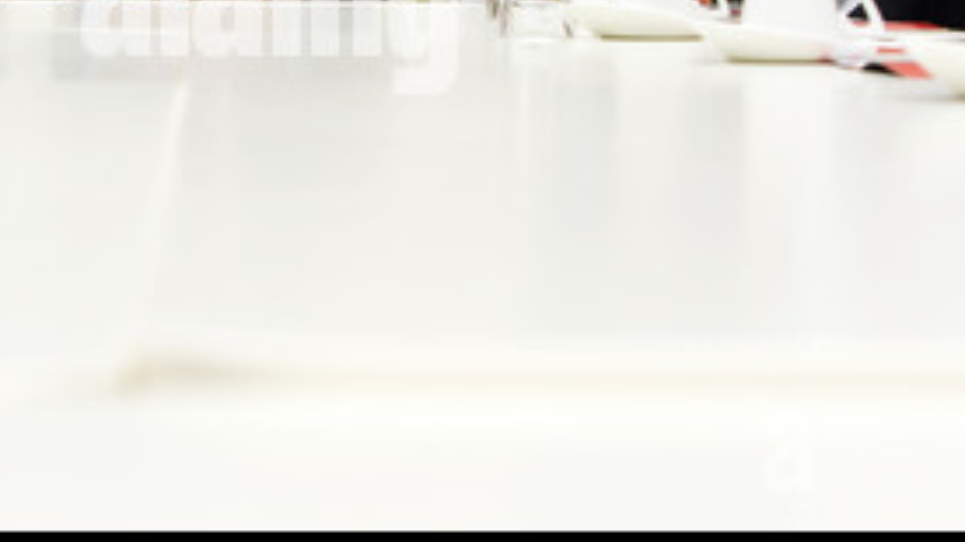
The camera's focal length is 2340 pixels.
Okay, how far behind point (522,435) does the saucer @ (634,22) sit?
1.040 m
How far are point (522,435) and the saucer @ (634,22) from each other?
1.073 m
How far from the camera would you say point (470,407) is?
0.921 m
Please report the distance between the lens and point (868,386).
0.929 m
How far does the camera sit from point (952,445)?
0.910 m
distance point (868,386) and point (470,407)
0.159 m
